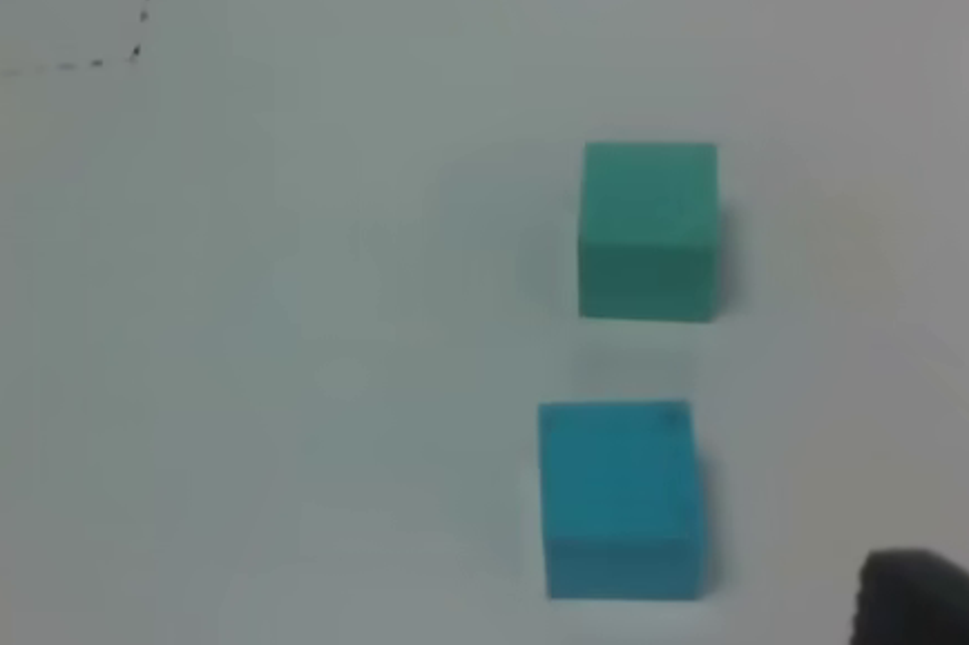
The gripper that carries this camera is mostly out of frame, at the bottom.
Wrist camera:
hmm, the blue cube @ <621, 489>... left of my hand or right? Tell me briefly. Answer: Right, judging by the image.
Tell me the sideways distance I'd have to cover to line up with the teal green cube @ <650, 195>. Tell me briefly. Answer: Just about 10.9 centimeters to the right.
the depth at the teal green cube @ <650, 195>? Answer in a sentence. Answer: It's 40.2 centimeters away.
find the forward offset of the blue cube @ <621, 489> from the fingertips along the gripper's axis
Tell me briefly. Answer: Still 20.3 centimeters.
